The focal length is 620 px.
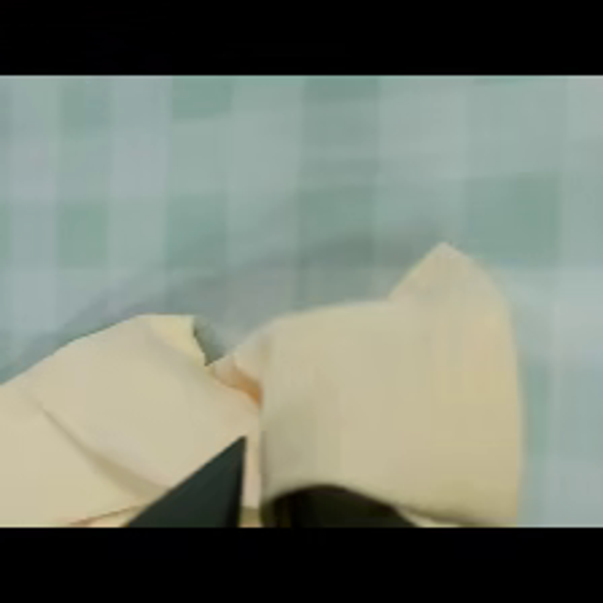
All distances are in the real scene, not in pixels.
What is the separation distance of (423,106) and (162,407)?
0.601 ft

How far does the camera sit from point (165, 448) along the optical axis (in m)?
0.277

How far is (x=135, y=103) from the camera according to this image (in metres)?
0.353

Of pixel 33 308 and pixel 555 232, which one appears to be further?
pixel 33 308

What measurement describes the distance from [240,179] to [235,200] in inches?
0.45

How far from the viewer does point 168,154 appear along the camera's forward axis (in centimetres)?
34.6

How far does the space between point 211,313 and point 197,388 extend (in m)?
0.067

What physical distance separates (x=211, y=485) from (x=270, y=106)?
227 mm

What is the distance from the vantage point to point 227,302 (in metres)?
0.335

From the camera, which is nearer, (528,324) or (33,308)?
(528,324)

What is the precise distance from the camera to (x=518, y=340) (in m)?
0.269

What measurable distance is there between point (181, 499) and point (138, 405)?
148 millimetres

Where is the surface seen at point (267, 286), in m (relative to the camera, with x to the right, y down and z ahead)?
(0.003, -0.025, 0.324)

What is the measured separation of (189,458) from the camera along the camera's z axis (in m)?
0.272

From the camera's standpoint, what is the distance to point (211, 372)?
11.62 inches

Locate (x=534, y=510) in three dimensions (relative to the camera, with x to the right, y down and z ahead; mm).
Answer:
(120, 77, 272)

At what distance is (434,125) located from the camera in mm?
282

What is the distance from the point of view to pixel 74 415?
0.298 meters

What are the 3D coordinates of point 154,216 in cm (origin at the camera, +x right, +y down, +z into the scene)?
(-6.1, -6.8, 35.3)

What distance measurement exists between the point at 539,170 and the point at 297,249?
4.55 inches
